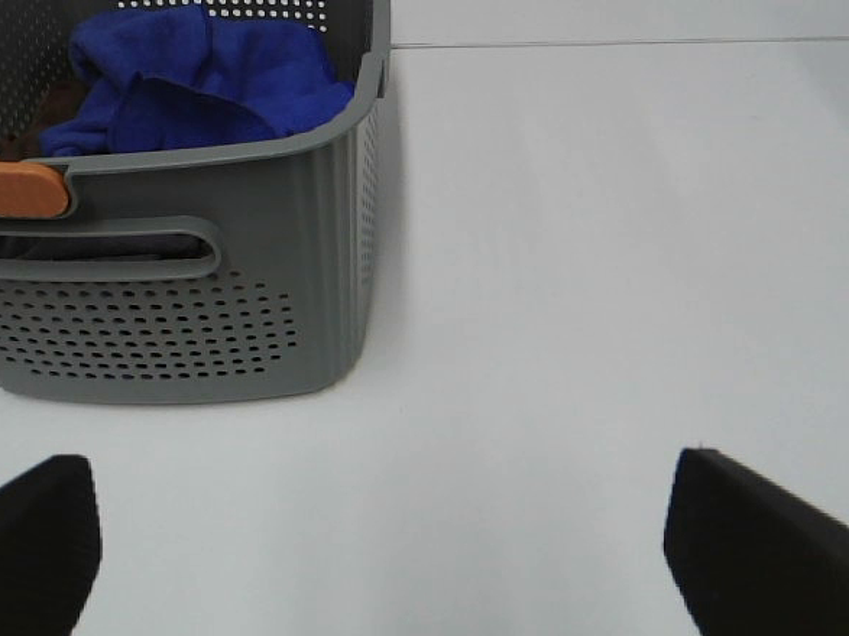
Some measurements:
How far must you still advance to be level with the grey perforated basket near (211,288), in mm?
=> 221 mm.
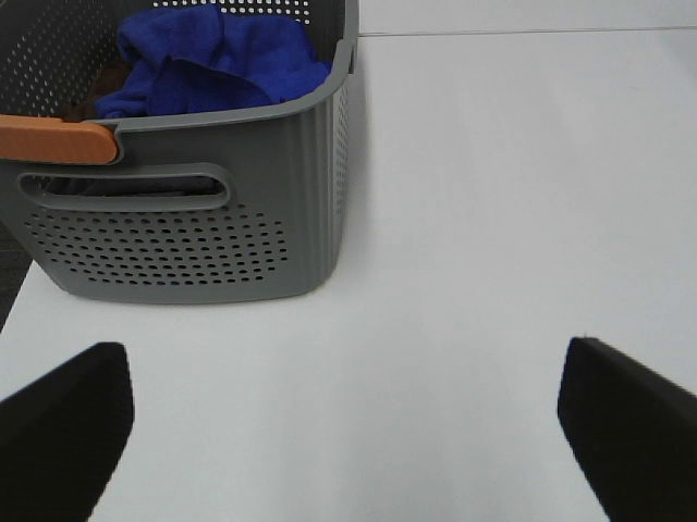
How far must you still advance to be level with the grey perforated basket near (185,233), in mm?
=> 227 mm.
